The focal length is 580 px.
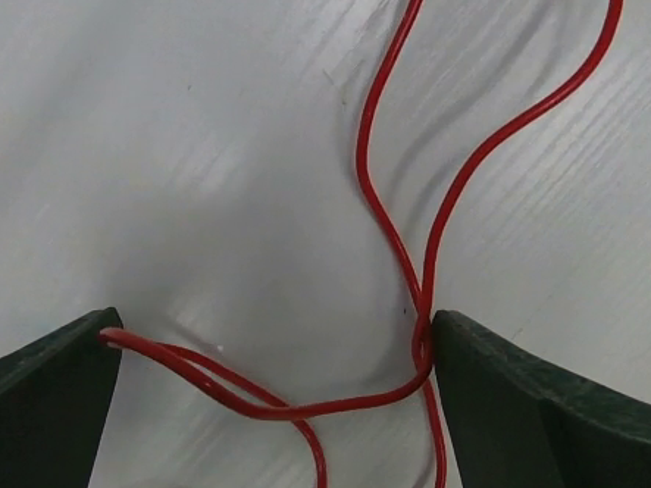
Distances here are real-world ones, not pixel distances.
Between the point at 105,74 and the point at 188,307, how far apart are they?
0.06 m

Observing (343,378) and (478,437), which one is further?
(343,378)

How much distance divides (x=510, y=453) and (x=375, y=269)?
6.6 centimetres

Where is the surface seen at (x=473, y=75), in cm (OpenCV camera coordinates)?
(3.8, -4.3, 15.0)

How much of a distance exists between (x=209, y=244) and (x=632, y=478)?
0.367 feet

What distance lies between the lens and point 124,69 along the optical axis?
143mm

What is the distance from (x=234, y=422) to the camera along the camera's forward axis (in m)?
0.16

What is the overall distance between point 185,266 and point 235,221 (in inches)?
0.72

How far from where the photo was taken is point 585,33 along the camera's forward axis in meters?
0.15

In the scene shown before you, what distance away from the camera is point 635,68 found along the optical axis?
153mm

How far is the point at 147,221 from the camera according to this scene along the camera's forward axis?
14.9 centimetres

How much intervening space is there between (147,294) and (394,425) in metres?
0.08

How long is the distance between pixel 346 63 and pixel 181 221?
0.192ft

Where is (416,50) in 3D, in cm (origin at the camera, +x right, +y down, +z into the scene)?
(2.3, -4.9, 14.8)

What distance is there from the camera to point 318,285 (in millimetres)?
156

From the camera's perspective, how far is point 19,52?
0.14m

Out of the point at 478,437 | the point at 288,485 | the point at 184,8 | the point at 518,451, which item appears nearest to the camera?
the point at 518,451

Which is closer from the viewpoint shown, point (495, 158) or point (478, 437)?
point (478, 437)

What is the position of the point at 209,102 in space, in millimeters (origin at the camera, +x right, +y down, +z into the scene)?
(-30, -36, 145)

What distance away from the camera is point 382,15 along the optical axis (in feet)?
0.48

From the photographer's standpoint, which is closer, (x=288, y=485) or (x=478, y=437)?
(x=478, y=437)

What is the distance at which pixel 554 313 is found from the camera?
0.532 feet

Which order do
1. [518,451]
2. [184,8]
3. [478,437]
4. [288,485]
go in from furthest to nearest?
[288,485], [184,8], [478,437], [518,451]
